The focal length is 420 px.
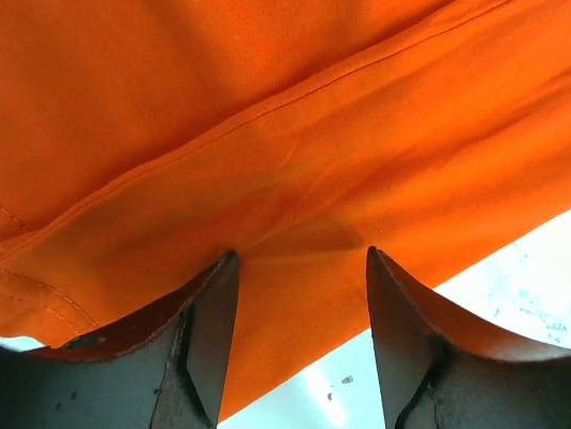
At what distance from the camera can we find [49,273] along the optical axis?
138mm

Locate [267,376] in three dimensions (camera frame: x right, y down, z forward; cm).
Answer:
(-0.7, 6.6, 17.3)

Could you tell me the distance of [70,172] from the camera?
0.127 meters

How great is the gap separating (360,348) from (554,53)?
0.141 m

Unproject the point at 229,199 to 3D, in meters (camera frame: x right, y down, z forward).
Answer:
(-0.019, -0.005, 0.141)

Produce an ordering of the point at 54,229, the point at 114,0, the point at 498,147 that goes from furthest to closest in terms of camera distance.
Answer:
the point at 498,147 > the point at 54,229 > the point at 114,0

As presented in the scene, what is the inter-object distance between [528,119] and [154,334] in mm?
147

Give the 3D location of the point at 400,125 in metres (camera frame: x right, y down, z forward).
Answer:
(0.039, -0.030, 0.141)

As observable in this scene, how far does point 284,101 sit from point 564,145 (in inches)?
4.52

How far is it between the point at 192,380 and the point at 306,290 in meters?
0.076

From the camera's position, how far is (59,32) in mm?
111

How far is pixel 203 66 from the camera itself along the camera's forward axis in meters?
0.122

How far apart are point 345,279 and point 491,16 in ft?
0.343

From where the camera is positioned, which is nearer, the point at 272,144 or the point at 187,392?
the point at 187,392

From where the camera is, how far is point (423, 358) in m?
0.077

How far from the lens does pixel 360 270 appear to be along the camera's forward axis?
163 millimetres

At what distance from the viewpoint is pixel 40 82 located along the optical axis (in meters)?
0.114

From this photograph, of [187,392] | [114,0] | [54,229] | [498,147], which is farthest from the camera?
[498,147]

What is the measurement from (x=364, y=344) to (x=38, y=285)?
0.130 m

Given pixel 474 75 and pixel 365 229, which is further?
pixel 365 229

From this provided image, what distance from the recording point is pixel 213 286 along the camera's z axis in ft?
0.364

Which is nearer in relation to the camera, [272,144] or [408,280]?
[408,280]

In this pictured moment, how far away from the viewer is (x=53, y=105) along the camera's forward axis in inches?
4.63
